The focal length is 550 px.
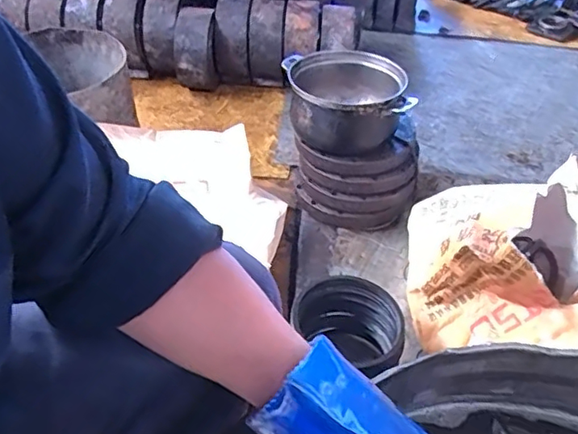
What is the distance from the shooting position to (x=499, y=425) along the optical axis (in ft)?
1.668

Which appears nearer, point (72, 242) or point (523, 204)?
point (72, 242)

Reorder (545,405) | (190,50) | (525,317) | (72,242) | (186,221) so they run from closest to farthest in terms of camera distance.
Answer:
(72,242)
(186,221)
(545,405)
(525,317)
(190,50)

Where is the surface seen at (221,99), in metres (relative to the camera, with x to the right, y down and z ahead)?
(-0.172, -0.303, 1.435)

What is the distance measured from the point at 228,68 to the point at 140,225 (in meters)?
1.112

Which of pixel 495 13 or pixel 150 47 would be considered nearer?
pixel 150 47

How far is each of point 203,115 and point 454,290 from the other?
2.681 ft

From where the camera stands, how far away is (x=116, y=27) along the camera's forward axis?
1.421 meters

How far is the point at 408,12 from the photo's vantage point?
1.809 m

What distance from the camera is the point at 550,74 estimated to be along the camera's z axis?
61.15 inches

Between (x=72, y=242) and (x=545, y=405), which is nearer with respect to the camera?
(x=72, y=242)

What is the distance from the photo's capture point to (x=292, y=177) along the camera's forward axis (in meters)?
1.199

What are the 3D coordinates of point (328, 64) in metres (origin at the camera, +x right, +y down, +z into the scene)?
(0.078, -0.296, 1.068)

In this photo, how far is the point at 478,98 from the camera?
1.464 meters

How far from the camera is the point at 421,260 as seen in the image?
0.872 metres

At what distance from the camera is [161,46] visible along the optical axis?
55.00 inches

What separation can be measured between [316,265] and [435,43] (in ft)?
3.542

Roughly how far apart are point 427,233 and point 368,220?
159 mm

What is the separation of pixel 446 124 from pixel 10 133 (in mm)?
1224

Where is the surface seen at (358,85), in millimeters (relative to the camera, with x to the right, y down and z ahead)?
(138, -260, 1082)

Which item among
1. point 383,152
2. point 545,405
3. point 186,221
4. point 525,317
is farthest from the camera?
point 383,152

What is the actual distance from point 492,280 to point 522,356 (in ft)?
1.072

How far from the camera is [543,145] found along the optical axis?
1307 mm
